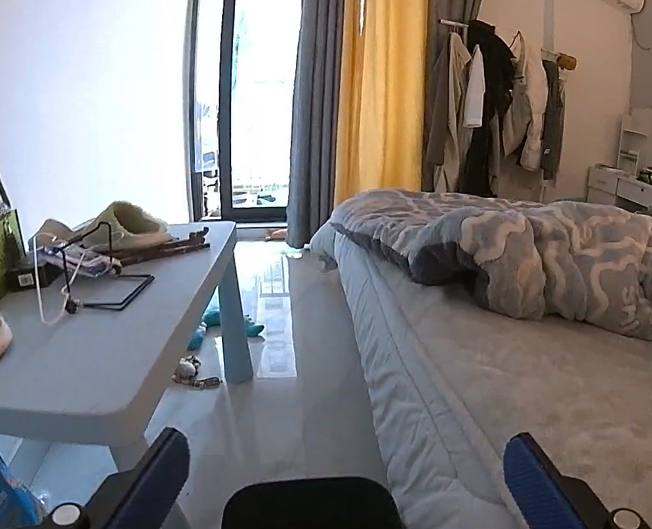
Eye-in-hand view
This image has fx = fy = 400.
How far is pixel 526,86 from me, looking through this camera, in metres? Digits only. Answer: 1.84
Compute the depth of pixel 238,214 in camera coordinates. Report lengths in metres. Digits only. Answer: 2.56
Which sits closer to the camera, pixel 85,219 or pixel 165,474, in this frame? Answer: pixel 165,474
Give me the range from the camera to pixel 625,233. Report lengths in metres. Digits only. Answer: 0.60
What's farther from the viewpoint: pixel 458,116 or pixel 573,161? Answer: pixel 573,161
